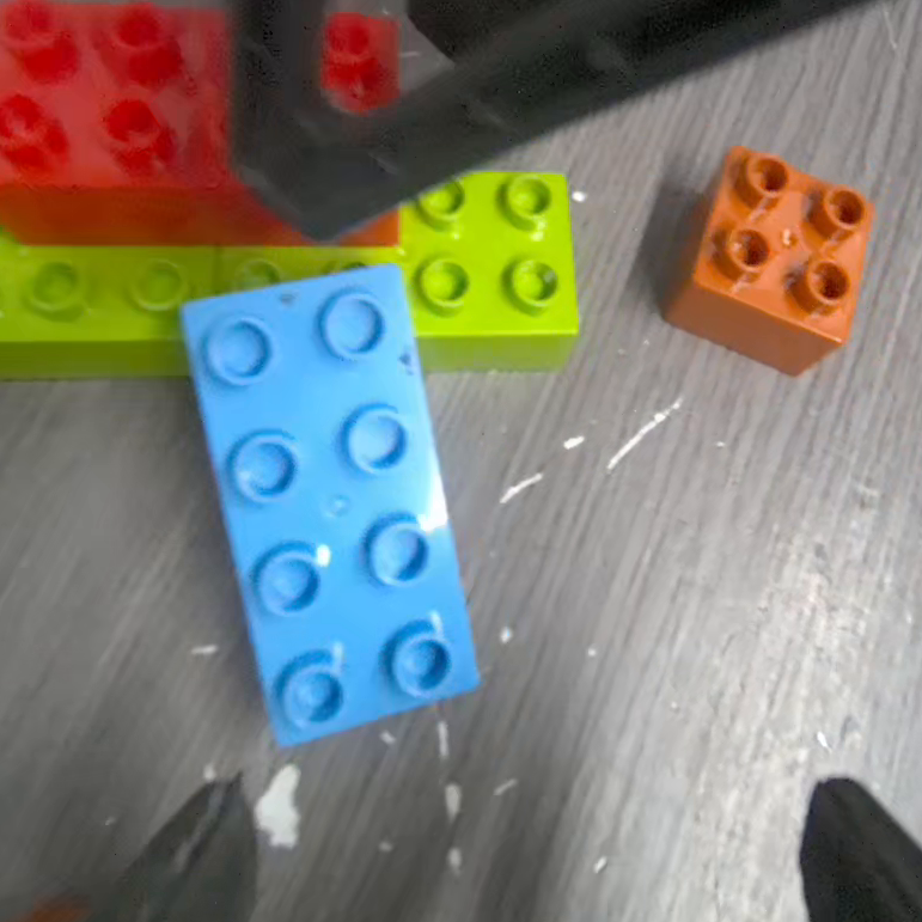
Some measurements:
For a two-finger grasp, how wide is the blue brick near (x=305, y=356)? No need to be exact.
Answer:
3 cm.
Which is the far one, the orange-brown square brick near (x=768, y=292) or the red lego brick near (x=105, y=83)?
Answer:
The orange-brown square brick.
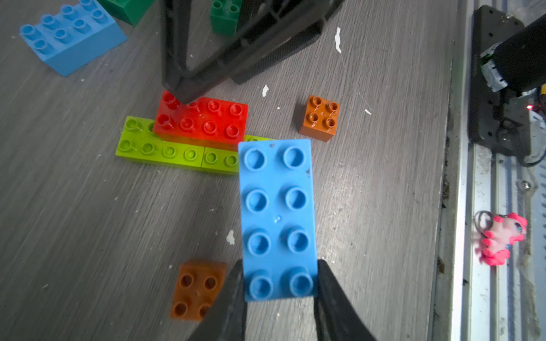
Which is the far one, the orange-brown square brick near (x=319, y=127) or the red lego brick near (x=207, y=122)?
Answer:
The orange-brown square brick.
